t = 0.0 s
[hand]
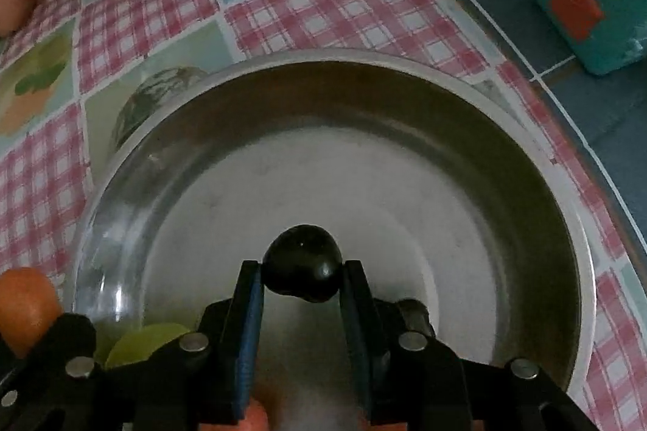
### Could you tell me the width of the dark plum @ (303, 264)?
Roughly 2.4cm.

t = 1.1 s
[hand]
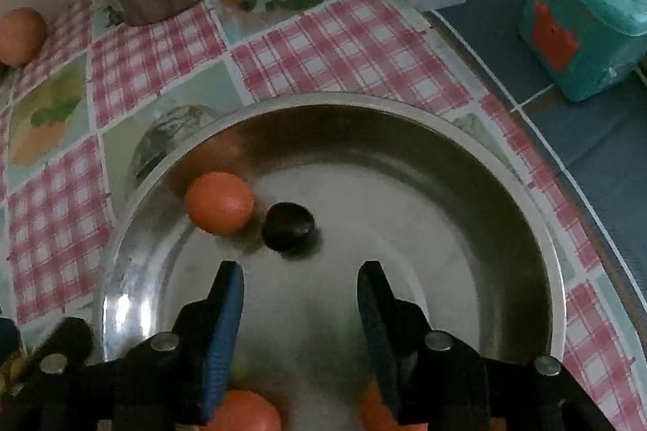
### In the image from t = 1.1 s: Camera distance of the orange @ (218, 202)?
About 18.1cm from the camera.

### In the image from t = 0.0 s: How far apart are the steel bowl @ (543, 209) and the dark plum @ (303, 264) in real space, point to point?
About 9.7cm apart.

